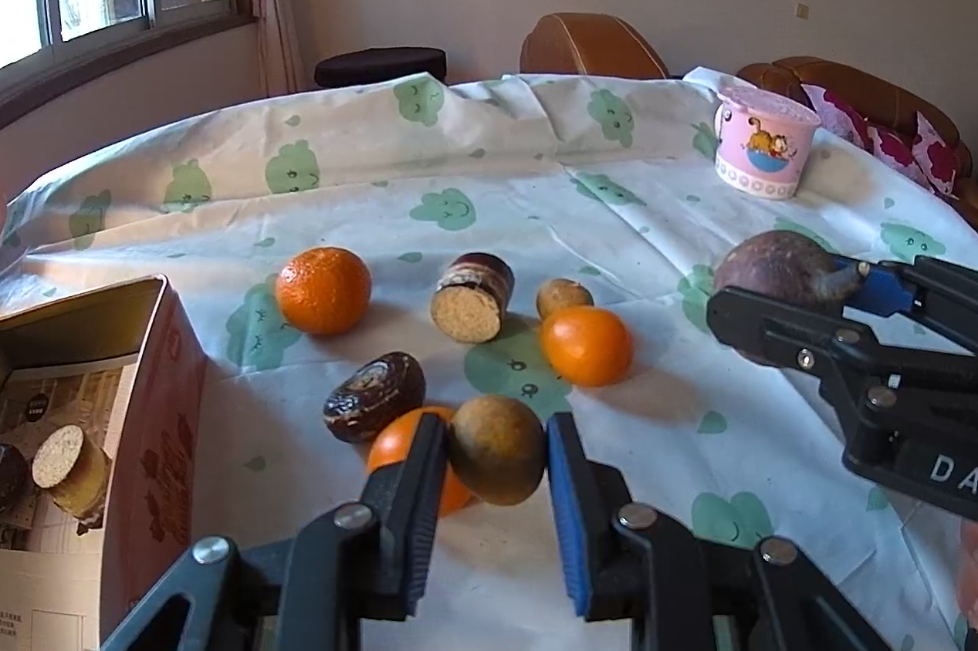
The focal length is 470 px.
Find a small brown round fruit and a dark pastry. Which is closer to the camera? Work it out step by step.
Small brown round fruit: at (498, 450), depth: about 10.8 cm
Dark pastry: at (374, 395), depth: about 15.8 cm
Depths: 10.8 < 15.8
Answer: small brown round fruit
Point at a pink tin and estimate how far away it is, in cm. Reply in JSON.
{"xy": [166, 397], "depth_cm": 14.5}
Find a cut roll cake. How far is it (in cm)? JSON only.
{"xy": [475, 297], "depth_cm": 19.9}
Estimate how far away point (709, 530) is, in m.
0.141
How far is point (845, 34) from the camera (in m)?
1.937
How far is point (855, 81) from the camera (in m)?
1.874
